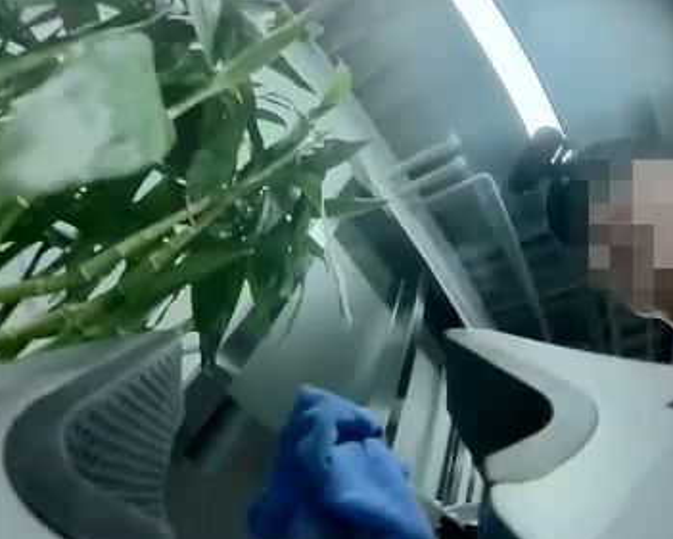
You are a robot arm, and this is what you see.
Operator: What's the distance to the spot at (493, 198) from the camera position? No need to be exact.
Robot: Depth: 185 cm.
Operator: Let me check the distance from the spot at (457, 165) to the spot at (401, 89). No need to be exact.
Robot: approx 78 cm
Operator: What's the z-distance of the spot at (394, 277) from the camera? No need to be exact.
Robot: 186 cm or so.
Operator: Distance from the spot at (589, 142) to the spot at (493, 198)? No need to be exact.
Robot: Looks like 96 cm.
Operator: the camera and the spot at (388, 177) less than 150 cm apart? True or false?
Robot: false
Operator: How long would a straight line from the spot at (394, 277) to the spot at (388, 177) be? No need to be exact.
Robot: That's roughly 72 cm.
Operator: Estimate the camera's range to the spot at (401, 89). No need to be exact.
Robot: The spot at (401, 89) sits about 193 cm away.
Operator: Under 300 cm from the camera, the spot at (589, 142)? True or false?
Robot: true
